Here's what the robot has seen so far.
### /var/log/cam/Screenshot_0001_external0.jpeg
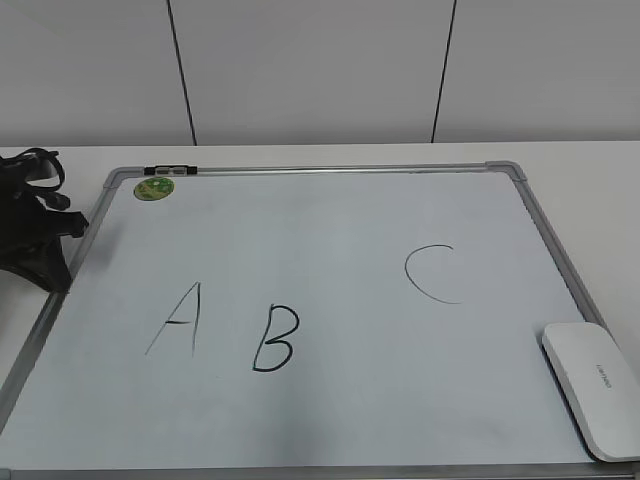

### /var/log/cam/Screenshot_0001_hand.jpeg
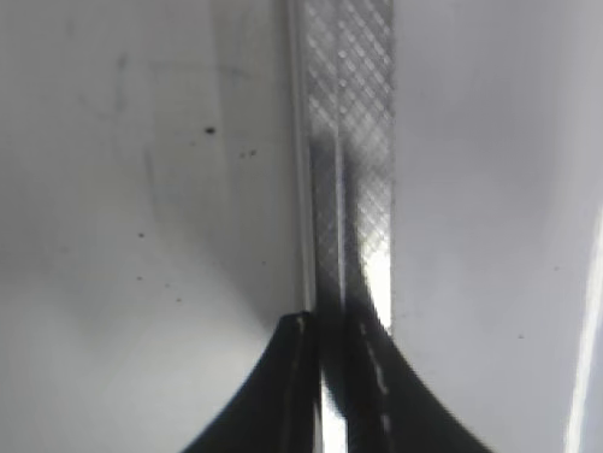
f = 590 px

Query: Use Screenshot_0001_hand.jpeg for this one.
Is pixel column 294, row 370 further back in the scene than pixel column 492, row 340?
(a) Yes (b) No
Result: (b) No
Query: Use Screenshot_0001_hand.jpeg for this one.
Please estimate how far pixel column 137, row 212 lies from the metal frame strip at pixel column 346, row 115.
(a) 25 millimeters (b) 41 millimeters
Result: (b) 41 millimeters
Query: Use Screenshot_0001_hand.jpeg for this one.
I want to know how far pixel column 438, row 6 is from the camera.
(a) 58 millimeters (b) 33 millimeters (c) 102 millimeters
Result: (c) 102 millimeters
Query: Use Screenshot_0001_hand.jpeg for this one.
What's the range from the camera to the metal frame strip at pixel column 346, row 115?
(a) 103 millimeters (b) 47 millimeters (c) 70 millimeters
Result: (a) 103 millimeters
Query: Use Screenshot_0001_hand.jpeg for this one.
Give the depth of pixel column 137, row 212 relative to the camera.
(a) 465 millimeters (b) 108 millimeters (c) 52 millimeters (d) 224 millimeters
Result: (b) 108 millimeters
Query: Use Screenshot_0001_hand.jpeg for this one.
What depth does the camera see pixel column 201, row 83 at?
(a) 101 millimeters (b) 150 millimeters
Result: (a) 101 millimeters
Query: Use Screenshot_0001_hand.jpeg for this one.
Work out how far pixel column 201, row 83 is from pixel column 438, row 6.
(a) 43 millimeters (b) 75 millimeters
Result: (a) 43 millimeters
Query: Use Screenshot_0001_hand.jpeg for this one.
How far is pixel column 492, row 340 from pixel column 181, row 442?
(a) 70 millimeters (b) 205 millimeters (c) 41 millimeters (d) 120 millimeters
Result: (a) 70 millimeters
